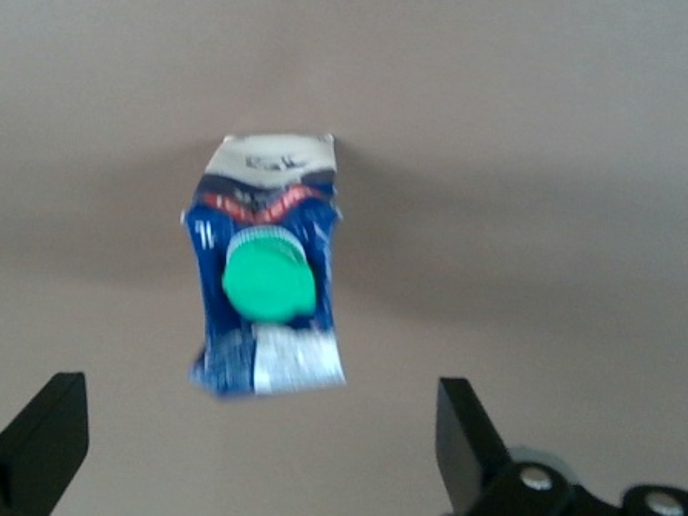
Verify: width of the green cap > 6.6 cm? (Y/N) N.
